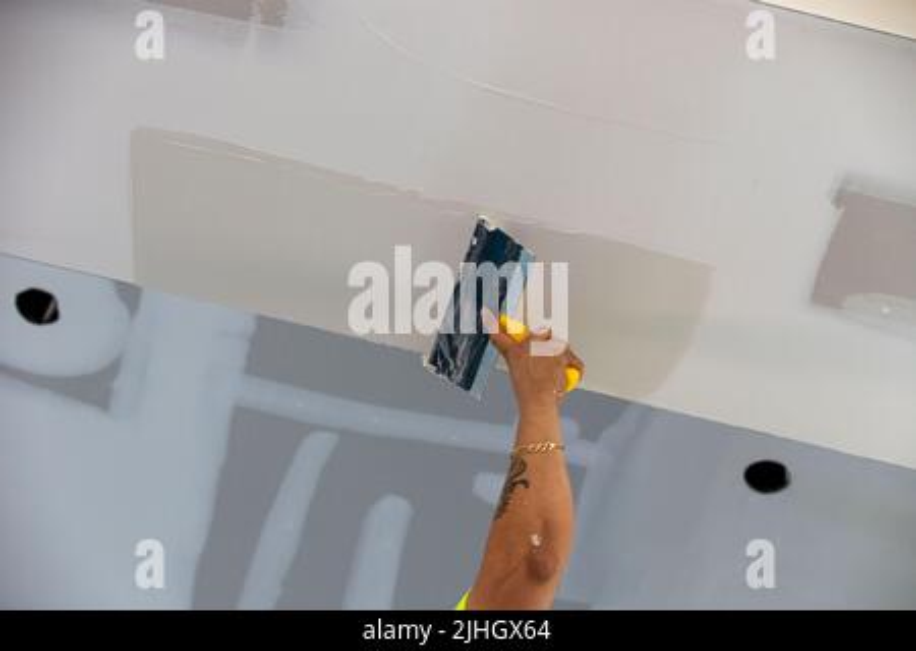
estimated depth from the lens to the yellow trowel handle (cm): 189
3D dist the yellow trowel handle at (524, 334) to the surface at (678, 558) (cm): 39
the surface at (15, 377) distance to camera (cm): 200
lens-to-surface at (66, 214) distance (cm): 193
